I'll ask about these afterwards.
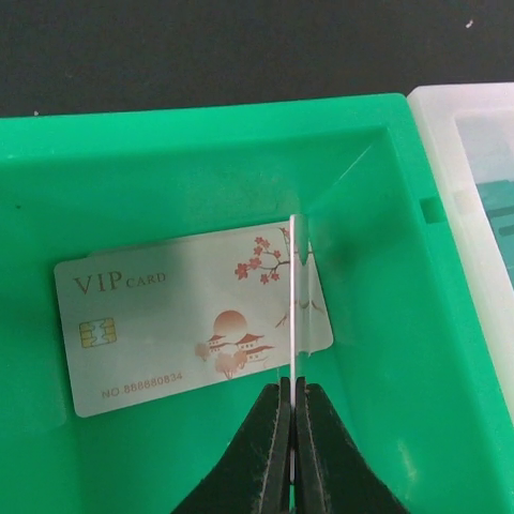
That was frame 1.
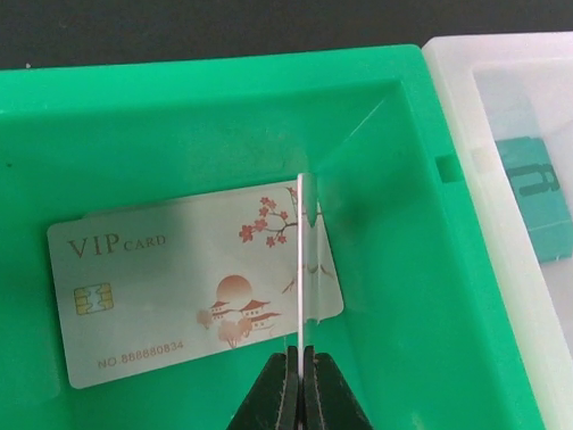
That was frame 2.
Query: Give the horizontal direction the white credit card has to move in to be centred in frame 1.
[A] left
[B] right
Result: B
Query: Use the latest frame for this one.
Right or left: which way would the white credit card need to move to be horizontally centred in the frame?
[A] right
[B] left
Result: A
